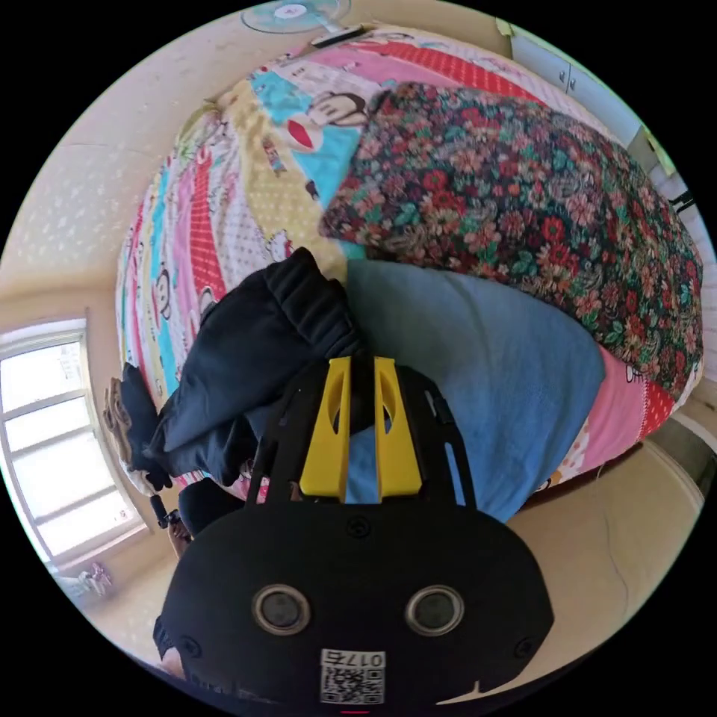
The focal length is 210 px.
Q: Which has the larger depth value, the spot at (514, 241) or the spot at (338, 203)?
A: The spot at (338, 203)
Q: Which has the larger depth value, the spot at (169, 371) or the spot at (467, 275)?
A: The spot at (169, 371)
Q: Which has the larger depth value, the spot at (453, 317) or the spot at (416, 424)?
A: The spot at (453, 317)
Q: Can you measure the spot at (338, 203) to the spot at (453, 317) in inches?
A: Roughly 6.8 inches
